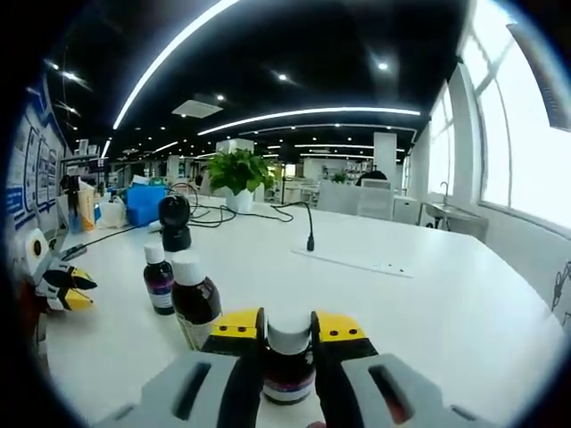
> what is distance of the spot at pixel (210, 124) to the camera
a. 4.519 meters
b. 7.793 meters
a
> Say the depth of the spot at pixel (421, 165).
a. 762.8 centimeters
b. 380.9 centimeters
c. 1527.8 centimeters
b
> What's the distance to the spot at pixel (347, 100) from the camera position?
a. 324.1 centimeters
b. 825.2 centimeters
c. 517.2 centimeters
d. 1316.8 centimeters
a
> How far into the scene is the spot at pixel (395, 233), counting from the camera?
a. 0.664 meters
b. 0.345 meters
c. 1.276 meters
a
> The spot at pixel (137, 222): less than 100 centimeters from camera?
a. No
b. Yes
b
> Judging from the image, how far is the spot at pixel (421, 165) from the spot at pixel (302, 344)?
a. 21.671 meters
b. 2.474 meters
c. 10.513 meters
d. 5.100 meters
d
